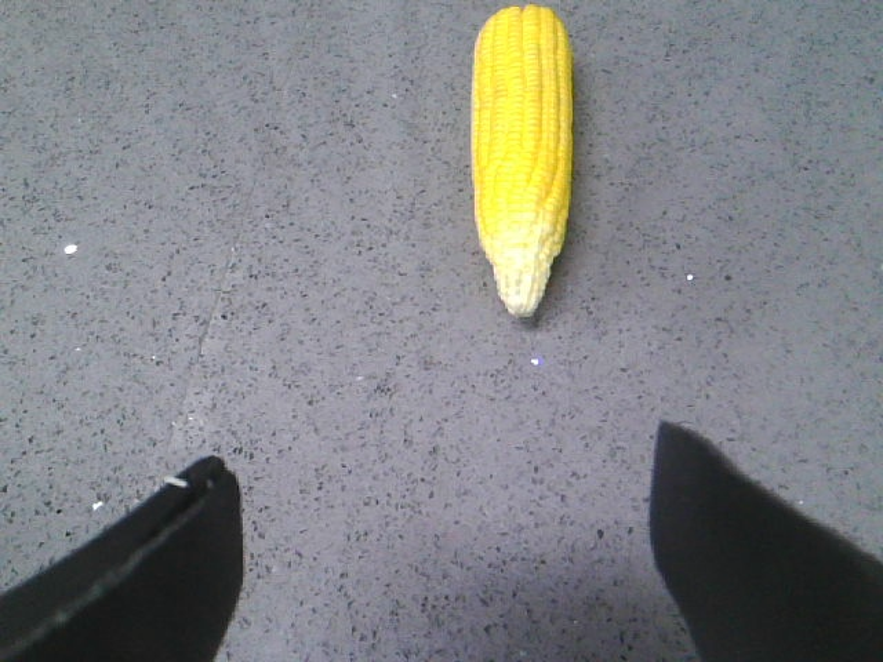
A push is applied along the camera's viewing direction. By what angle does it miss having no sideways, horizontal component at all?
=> Around 31 deg
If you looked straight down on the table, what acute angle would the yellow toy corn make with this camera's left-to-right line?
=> Around 85 deg
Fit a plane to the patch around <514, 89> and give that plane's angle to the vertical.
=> Around 82 deg
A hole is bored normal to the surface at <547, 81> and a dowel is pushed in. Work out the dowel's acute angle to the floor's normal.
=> Around 20 deg
